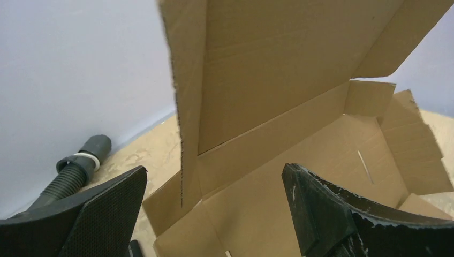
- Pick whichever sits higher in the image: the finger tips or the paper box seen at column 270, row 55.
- In the image, the paper box seen at column 270, row 55 appears higher than the finger tips.
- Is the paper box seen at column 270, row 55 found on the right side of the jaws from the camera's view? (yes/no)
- yes
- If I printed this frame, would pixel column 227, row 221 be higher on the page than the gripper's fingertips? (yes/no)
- No.
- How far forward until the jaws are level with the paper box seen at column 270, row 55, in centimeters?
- Only counting the approach direction, the paper box seen at column 270, row 55 is forward of the fingertip plane by 7.5 centimeters.
